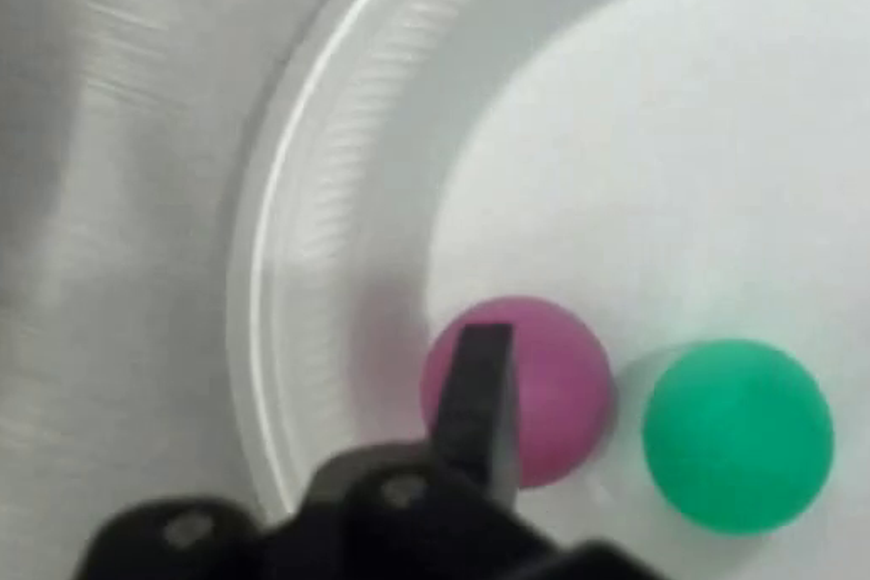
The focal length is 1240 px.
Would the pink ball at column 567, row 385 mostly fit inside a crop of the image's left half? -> no
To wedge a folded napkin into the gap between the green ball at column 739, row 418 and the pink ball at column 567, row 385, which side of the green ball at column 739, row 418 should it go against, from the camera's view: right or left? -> left
